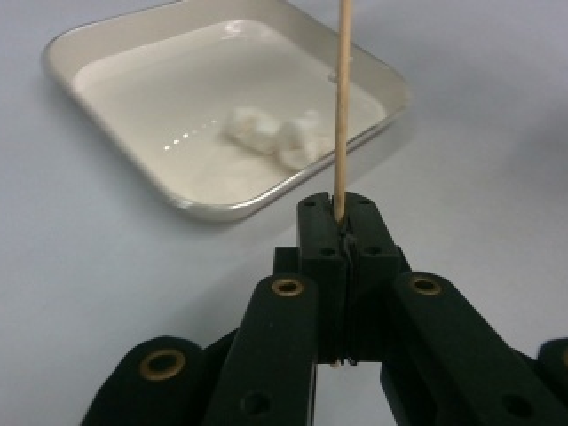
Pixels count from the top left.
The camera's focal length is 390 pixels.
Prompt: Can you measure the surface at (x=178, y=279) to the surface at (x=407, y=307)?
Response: 10 cm

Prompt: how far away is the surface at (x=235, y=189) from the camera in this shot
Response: 18 cm

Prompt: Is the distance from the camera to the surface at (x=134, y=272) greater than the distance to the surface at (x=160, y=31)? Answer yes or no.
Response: no

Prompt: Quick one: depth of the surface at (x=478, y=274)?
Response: 16 cm

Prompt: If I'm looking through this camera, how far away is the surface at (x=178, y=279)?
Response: 15 cm

